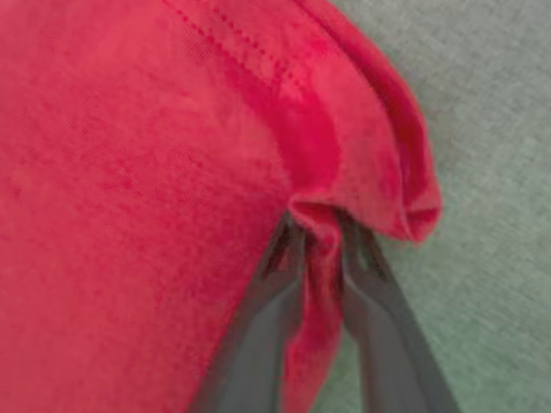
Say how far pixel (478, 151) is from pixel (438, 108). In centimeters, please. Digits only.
1.5
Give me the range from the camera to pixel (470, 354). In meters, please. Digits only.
0.104
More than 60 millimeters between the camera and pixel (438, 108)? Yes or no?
Yes
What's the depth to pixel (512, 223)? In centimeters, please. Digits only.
9.9
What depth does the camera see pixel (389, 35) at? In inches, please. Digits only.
3.8
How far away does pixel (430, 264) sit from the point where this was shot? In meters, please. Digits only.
0.103
